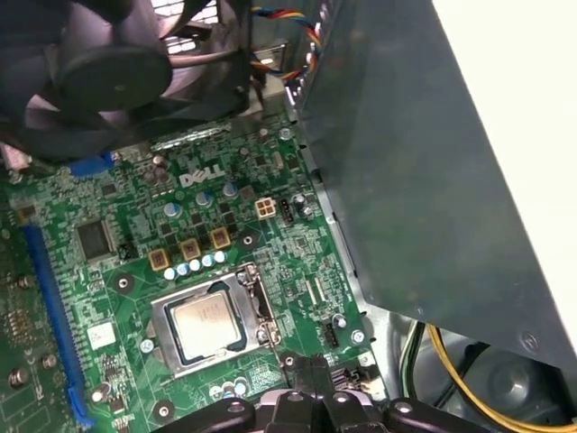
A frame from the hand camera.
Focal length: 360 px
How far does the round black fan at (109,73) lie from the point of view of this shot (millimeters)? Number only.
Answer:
112
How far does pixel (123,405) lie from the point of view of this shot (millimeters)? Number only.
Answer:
196
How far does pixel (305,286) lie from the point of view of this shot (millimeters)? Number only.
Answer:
217
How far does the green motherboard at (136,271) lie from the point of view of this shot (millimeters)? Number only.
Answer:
206
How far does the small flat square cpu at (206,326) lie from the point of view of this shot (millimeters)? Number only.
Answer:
201
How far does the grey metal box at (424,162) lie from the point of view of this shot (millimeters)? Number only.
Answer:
114
